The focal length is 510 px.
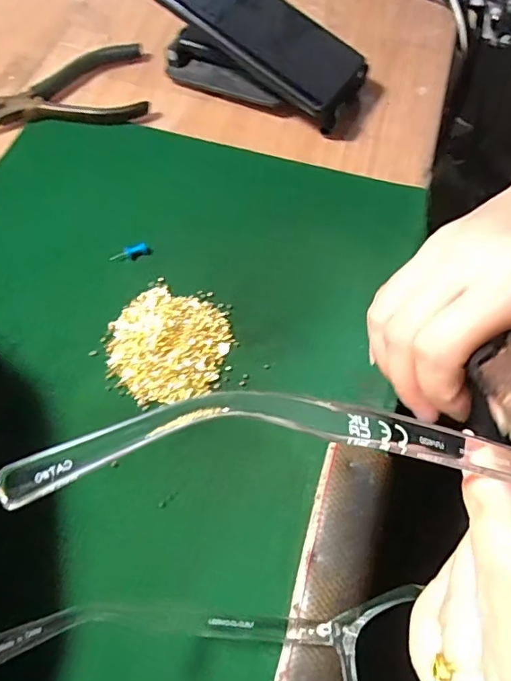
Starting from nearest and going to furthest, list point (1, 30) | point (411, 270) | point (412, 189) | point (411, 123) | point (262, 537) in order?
point (411, 270) → point (262, 537) → point (412, 189) → point (411, 123) → point (1, 30)

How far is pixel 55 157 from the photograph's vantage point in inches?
15.11

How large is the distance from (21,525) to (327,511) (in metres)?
0.17

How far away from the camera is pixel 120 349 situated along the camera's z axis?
12.03 inches

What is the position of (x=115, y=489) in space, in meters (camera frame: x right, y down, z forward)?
(-0.074, 0.079, 0.274)

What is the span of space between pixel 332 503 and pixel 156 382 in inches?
4.66

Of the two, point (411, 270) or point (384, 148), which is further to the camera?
point (384, 148)

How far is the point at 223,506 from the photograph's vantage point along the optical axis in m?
0.27

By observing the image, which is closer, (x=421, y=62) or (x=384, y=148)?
(x=384, y=148)

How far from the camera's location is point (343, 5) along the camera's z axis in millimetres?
466

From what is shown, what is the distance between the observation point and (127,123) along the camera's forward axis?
392 mm

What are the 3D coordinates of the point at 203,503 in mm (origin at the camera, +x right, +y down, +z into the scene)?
(-28, 86, 273)

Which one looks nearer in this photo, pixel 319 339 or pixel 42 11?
pixel 319 339

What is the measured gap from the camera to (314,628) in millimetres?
229

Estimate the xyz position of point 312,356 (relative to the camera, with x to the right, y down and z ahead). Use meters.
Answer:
(0.035, 0.010, 0.309)

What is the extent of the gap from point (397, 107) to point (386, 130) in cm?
2.8

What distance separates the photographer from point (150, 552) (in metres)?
0.26

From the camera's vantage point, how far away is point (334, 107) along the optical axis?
367 mm

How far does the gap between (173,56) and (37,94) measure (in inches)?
4.37

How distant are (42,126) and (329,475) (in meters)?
0.33

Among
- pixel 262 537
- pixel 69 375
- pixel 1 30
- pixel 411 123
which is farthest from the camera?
pixel 1 30

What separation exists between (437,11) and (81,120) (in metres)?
0.33

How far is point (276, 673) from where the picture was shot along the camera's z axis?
9.33 inches
